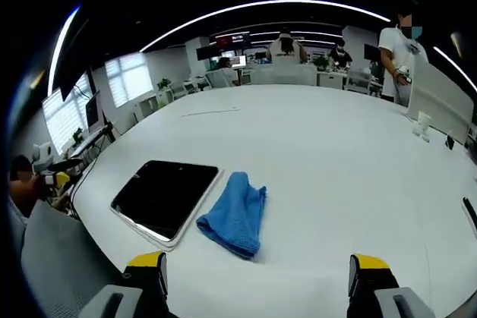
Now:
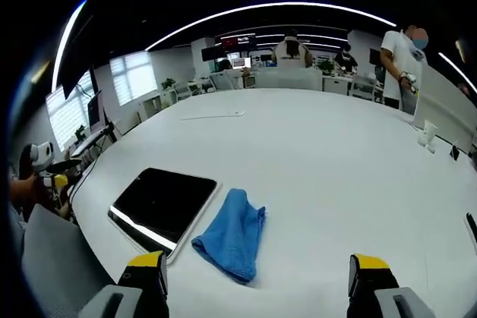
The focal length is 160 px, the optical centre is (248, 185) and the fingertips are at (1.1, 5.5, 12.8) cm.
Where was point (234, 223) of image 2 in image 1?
[237, 201]
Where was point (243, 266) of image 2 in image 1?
[247, 238]
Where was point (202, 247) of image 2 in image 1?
[207, 225]
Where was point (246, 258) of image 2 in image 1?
[250, 231]
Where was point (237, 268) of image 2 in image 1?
[241, 240]
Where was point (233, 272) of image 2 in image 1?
[237, 245]
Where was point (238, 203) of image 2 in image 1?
[240, 184]
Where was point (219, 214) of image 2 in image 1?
[223, 194]
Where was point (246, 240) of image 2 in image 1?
[249, 217]
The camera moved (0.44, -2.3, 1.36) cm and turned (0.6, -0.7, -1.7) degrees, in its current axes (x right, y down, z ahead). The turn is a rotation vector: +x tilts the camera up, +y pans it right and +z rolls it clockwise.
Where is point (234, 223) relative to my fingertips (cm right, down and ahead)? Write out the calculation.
Same point in image 1: (237, 201)
Lens distortion: small
Without the rotation = (237, 201) rotated by (-0.6, 0.7, 1.7) degrees = (238, 202)
Shift in y = 202 - 223 = -21 px
Pixels from centre = 202 - 185 = 17 px
Depth = (focal length · move down - pixels from centre · move ahead) / shift = (160 · (-2.3) - 17 · 1.36) / (-21) = (-368 - 23.12) / (-21) = -391.12 / (-21) = 18.6 cm
Right of the camera = (x - centre x) · depth / focal length = (234 - 248) · 18.6 / 160 = -1.6 cm
Down from the camera = (y - centre y) · depth / focal length = (223 - 185) · 18.6 / 160 = 4.4 cm
From the fingertips = (right, down, depth) - fingertips = (-1.6, 4.4, 18.6) - (1.1, 5.5, 12.8) = (-2.7, -1.1, 5.8) cm
Between the fingers? no
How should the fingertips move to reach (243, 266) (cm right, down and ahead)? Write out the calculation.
Same point in image 1: (247, 238)
Lens distortion: too large to triangulate
Estimated depth ≈ 14.2 cm
Right of the camera ≈ -0.5 cm
Down from the camera ≈ 7.9 cm
From the fingertips = (right, down, depth) - fingertips = (-0.5, 7.9, 14.2) - (1.1, 5.5, 12.8) = (-1.6, 2.4, 1.4) cm
Between the fingers? no
